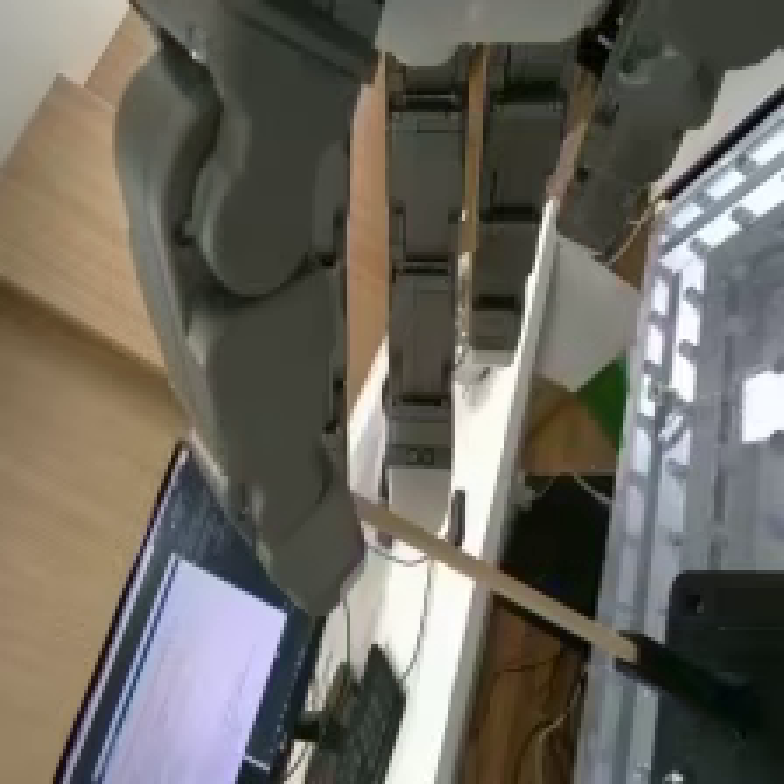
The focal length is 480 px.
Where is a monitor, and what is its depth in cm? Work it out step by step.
Pixel: (204, 666)
Edges: (115, 612), (306, 683)
Size in the image = sqrt((306 - 115)^2 + (683 - 612)^2) = 204 px
Actual size: about 32.6 cm
Depth = focal length * actual size / size in the image = 480 * 32.6 / 204 = 76.7 cm
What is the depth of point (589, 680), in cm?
23.4
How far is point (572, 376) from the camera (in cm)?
67.1
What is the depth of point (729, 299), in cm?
23.9
